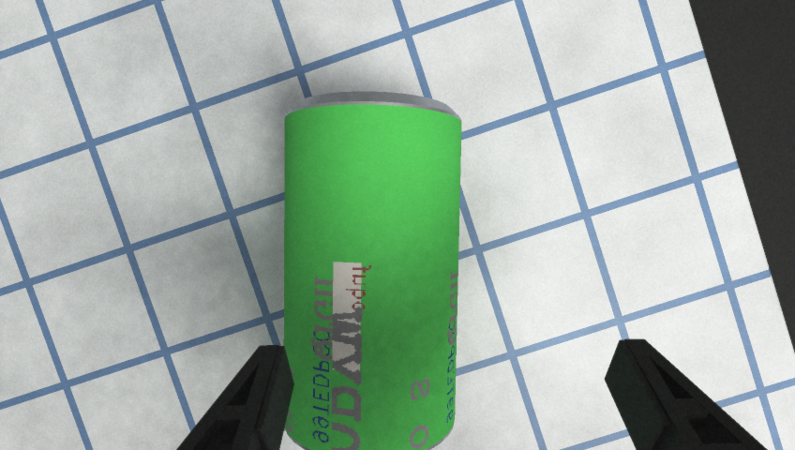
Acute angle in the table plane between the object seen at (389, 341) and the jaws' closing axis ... 88°
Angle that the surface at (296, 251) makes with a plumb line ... 44°
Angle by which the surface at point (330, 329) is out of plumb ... 70°
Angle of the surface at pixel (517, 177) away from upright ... 90°
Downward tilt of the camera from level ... 87°
